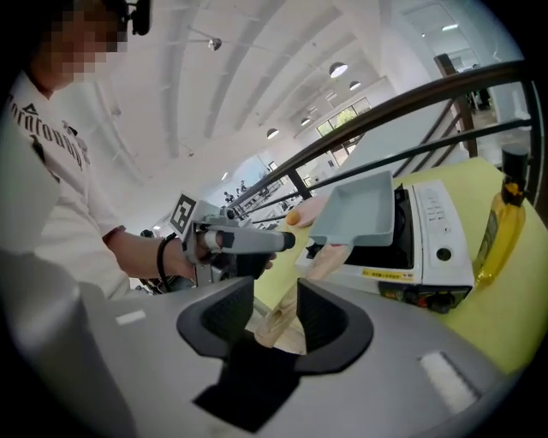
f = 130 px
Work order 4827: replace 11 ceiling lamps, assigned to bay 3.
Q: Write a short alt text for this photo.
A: A gripper's view of a portable stove with a square pan on a table, with a person in a white T-shirt holding a device on the left.
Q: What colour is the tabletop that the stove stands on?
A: The tabletop is yellow-green.
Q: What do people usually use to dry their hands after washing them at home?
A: A towel
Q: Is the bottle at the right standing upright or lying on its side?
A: The bottle is standing upright.
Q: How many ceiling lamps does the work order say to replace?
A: The work order says to replace 11 ceiling lamps.
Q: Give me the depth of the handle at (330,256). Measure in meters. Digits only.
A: 0.18
